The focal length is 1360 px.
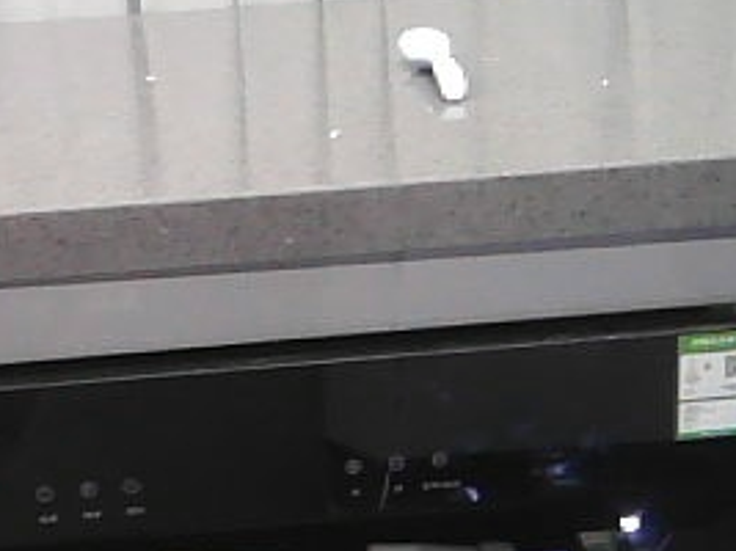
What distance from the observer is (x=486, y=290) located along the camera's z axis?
759 mm

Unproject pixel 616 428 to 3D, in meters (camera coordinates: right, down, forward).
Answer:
(0.142, 0.089, 0.787)

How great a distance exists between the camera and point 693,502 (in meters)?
0.808

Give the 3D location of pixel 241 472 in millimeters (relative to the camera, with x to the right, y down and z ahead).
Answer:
(-73, 114, 779)

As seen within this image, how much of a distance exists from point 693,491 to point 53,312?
0.384m

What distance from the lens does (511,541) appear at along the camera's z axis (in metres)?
0.797

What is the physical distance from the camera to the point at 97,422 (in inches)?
29.95

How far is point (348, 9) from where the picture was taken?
1.256 metres

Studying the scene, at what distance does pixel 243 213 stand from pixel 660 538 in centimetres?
31.8

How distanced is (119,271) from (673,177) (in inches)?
11.89

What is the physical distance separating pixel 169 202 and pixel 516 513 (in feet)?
0.903

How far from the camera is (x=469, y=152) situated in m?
0.774

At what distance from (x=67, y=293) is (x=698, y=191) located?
34.6cm

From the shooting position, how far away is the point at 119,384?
0.753 m

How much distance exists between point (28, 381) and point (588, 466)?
12.74 inches

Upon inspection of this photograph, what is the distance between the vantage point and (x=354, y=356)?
76.2 cm

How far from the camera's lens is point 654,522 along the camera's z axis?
0.811 m

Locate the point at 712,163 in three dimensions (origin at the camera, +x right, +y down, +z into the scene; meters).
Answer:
(0.183, -0.059, 0.732)
